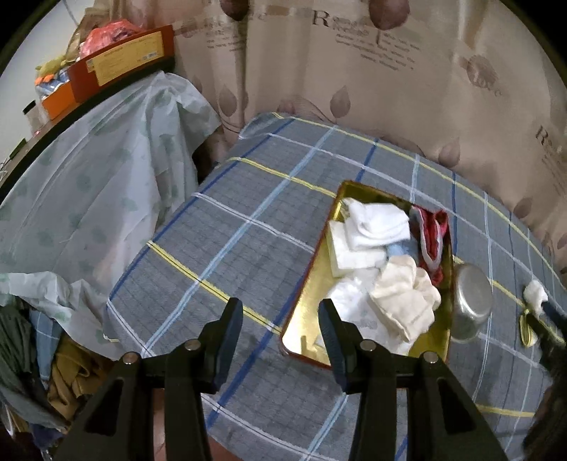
depth of the spot at <356, 286>
(Unit: inches) No need to be exact. Reply in plain English.
=> 8 inches from the camera.
How far off is the spot at <116, 327> from whoever took this picture? (Unit: inches) No need to be exact. Reply in plain English.
=> That's 8 inches.
depth from camera for the spot at <396, 341>
(Unit: inches) No need to be exact. Reply in plain English.
=> The spot at <396, 341> sits about 6 inches away.
Compute the depth of the spot at <194, 309> in camera coordinates. (Unit: inches) No need to be exact. Reply in plain English.
=> Around 9 inches.
